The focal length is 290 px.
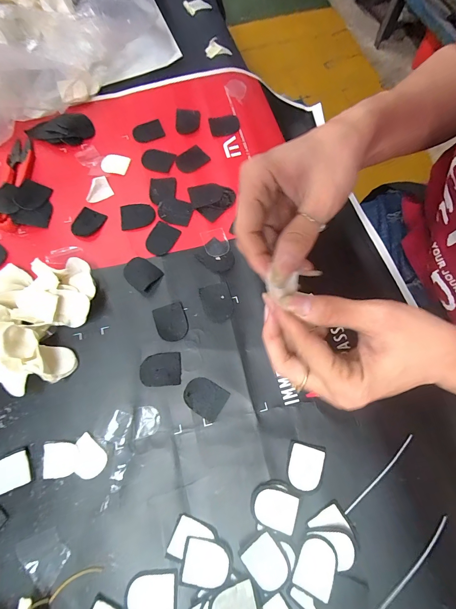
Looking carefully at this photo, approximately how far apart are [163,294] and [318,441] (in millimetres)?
179

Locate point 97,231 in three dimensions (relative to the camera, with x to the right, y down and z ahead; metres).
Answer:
(-0.130, -0.073, 0.295)

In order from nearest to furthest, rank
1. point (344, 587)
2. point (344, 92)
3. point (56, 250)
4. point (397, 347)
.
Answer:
point (397, 347) → point (344, 587) → point (56, 250) → point (344, 92)

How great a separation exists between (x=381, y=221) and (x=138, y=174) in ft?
0.992

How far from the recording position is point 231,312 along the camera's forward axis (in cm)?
26.6

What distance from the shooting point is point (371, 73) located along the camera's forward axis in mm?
1458

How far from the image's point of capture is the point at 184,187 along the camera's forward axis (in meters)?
0.306

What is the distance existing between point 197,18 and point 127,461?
53.7 cm

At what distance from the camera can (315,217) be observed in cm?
18.7

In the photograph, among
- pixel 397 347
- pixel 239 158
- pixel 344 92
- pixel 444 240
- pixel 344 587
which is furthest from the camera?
pixel 344 92

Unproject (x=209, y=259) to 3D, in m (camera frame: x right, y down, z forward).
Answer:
(-0.017, -0.043, 0.280)

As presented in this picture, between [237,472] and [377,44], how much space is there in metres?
1.958

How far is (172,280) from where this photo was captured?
27.6 centimetres

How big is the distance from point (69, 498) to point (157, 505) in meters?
0.066

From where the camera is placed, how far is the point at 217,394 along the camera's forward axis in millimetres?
243

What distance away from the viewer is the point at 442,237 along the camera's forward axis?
0.258 metres

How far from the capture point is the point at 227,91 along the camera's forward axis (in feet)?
1.125

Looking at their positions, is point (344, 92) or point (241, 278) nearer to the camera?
point (241, 278)

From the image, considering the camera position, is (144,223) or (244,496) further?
(144,223)

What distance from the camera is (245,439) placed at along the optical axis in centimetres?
23.2

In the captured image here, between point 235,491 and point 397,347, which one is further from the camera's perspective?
point 235,491

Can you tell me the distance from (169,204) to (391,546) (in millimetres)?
336

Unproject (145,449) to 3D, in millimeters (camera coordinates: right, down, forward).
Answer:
(-65, 113, 231)
